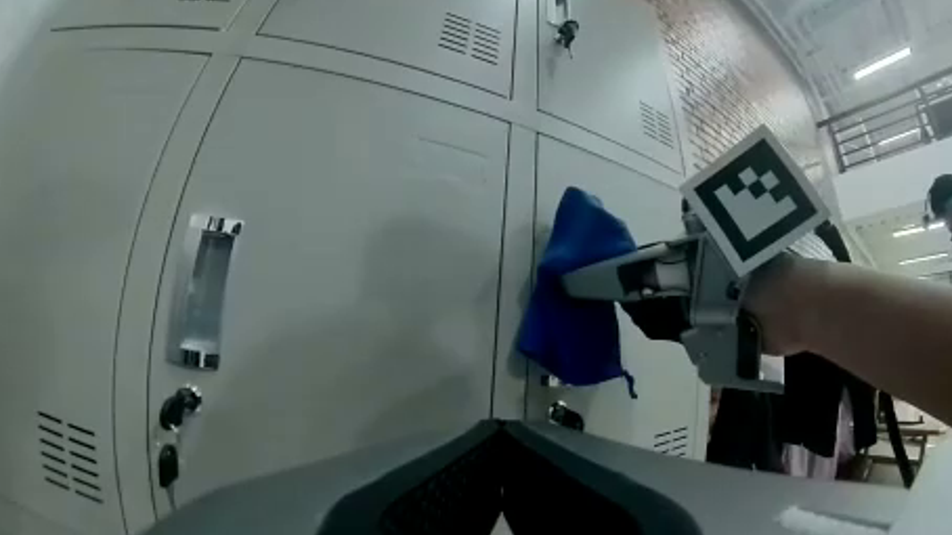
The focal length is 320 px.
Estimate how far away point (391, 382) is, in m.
0.217
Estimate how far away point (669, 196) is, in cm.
40.0
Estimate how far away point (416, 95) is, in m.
0.265
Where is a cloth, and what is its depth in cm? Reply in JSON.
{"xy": [571, 336], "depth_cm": 25.2}
